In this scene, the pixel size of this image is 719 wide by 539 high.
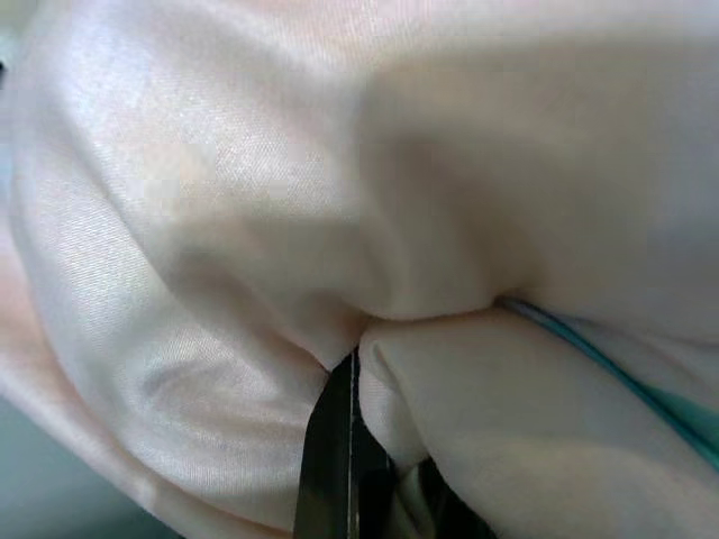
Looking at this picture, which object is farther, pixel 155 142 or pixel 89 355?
pixel 89 355

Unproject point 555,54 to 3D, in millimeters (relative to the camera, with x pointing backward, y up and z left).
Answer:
(-63, 29, -27)

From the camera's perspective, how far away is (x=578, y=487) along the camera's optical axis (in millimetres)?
56

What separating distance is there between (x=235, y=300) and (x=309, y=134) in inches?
1.23

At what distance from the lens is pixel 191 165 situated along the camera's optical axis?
65mm

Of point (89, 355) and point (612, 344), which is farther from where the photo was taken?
point (89, 355)

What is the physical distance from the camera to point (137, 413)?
0.10 metres

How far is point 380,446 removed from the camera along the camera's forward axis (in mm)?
74

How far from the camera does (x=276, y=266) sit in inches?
2.67

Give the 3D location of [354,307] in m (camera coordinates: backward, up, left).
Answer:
(-0.075, -0.007, 0.001)

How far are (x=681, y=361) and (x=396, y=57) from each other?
0.06 m

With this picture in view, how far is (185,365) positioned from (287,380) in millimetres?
22

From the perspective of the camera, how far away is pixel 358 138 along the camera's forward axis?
59mm

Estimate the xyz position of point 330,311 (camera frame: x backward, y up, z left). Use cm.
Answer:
(-7.6, -0.7, 0.5)

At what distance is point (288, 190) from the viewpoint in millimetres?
63

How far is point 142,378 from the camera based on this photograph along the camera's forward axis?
0.311ft

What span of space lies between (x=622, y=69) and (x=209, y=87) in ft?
0.19

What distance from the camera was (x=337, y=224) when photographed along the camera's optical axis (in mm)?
63

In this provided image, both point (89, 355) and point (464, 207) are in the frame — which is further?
point (89, 355)

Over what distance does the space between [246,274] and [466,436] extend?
3.9cm
